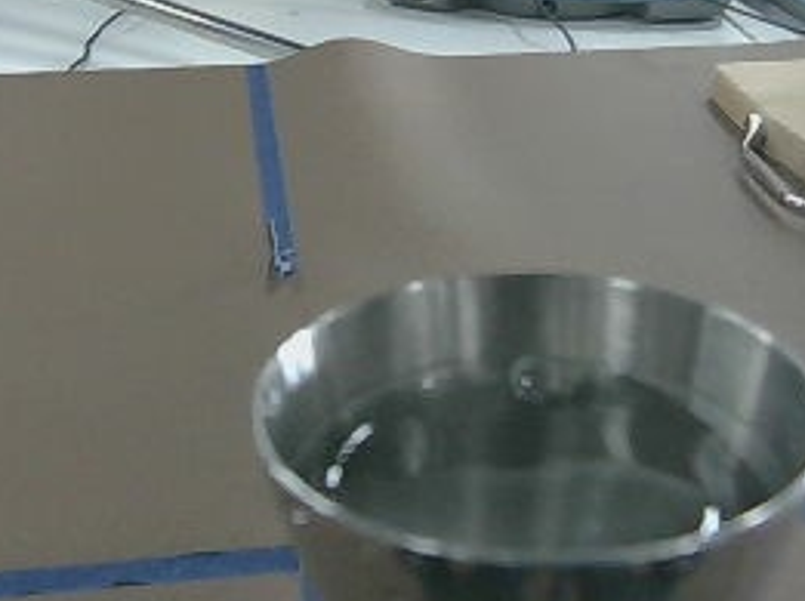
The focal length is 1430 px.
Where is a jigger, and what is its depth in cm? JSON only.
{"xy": [541, 476], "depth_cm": 18.3}
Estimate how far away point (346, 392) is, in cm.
18.2
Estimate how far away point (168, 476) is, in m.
0.40
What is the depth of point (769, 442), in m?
0.17
